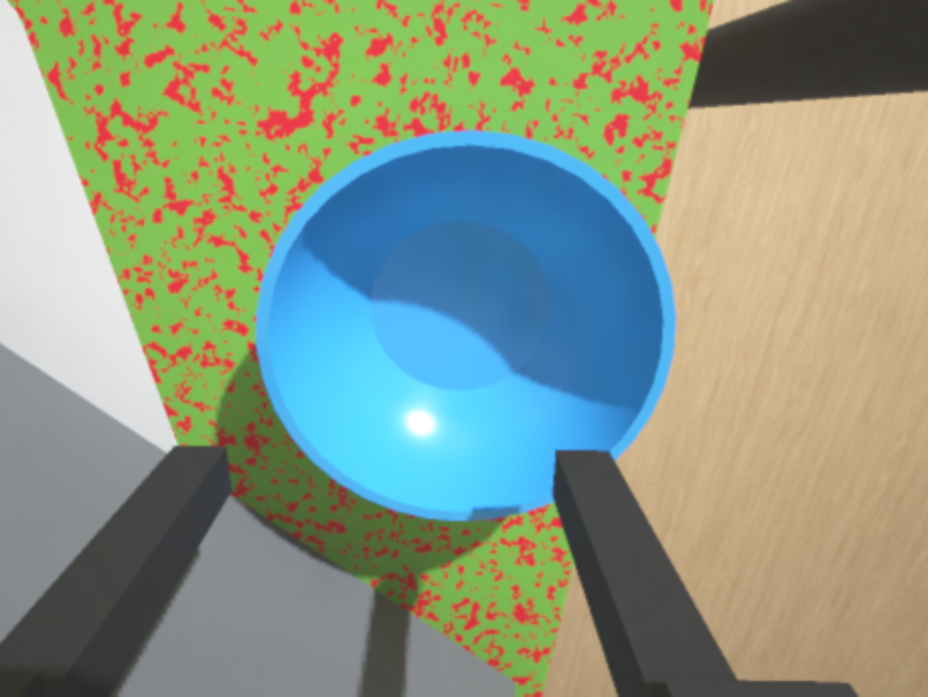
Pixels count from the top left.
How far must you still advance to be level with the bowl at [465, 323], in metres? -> 0.048 metres.
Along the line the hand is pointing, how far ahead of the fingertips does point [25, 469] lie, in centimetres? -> 2.0 centimetres.
